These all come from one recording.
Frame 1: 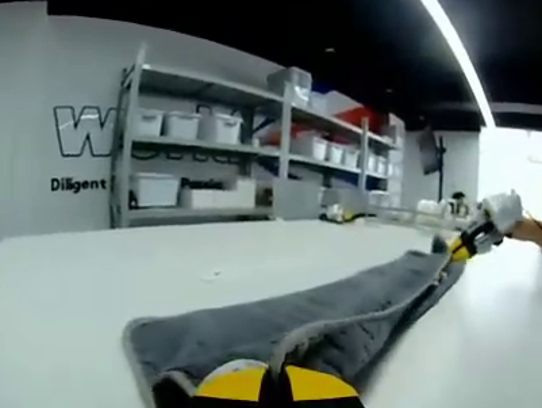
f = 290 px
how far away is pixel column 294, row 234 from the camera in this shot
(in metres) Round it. About 1.00 metres
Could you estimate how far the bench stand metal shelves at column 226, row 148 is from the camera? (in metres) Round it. About 2.39 metres
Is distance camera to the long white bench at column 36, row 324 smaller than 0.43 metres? Yes
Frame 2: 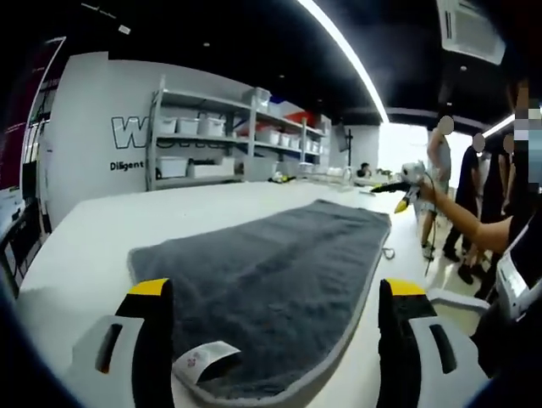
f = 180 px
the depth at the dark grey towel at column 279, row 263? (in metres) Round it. About 0.27 metres
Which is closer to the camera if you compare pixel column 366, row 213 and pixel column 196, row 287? Pixel column 196, row 287
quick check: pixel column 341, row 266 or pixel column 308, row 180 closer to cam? Pixel column 341, row 266
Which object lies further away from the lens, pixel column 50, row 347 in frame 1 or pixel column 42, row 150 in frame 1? Pixel column 42, row 150 in frame 1
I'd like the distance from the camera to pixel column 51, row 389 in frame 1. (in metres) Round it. About 0.14 metres
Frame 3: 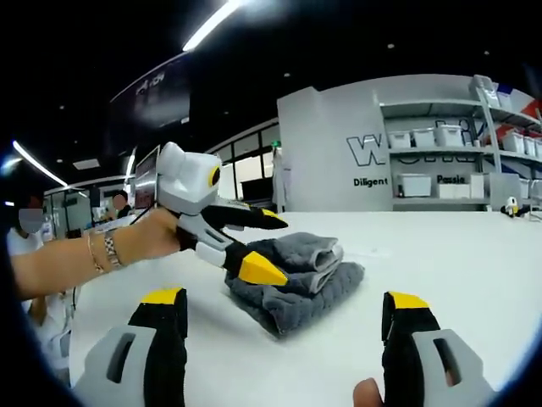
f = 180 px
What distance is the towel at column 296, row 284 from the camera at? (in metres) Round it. About 0.21 metres
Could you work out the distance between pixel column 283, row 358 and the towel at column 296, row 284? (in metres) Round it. About 0.09 metres
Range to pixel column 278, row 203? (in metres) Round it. About 2.76 metres
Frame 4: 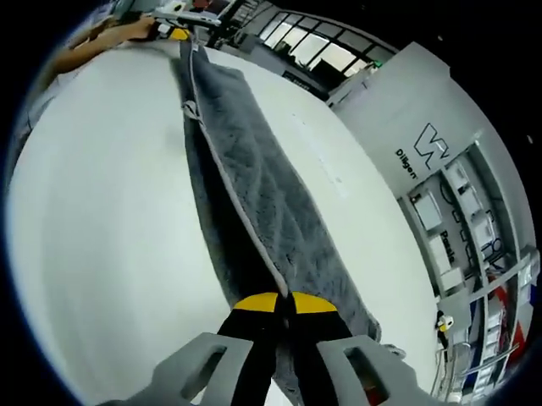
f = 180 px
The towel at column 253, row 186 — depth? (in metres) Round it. About 0.20 metres
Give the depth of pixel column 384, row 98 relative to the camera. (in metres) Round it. About 1.91 metres
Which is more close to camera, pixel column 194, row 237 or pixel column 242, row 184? Pixel column 194, row 237
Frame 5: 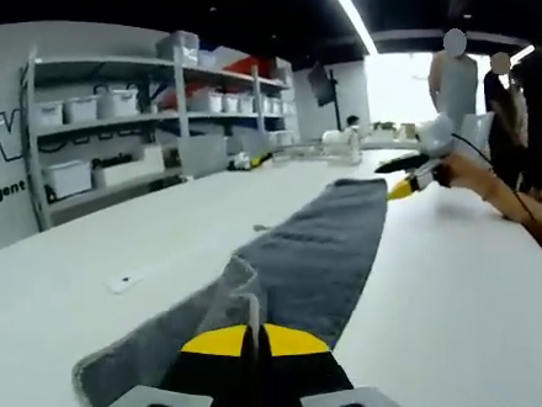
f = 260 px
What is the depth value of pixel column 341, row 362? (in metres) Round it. About 0.17 metres
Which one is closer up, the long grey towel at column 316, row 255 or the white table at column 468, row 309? The white table
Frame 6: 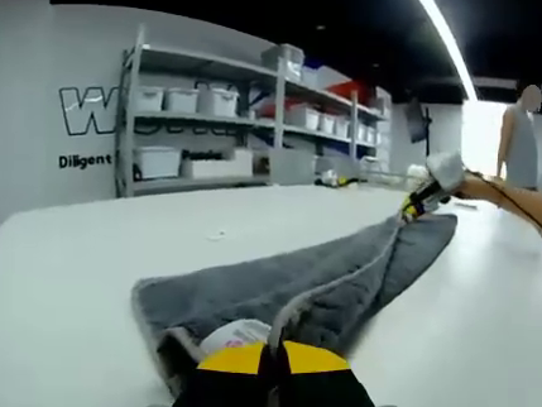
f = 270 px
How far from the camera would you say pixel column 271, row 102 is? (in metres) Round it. About 3.33 metres
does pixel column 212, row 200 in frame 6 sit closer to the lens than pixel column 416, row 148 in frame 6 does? Yes
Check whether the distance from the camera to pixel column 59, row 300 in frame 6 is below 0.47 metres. Yes
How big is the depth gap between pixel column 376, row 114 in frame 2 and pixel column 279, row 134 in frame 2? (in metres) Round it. About 1.13 metres
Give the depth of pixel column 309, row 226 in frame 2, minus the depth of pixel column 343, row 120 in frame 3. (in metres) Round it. -1.95 metres
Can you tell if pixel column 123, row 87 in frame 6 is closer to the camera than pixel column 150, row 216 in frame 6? No
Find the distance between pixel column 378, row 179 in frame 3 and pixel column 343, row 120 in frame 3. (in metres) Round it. About 1.05 metres
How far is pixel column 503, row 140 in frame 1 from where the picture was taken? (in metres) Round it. About 4.57 metres
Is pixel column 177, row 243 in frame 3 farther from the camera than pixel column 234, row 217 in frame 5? No
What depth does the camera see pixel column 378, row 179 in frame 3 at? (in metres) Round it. About 2.29 metres
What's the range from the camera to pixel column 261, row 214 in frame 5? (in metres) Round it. About 0.57 metres
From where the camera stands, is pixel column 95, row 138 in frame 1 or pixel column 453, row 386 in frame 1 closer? Pixel column 453, row 386 in frame 1
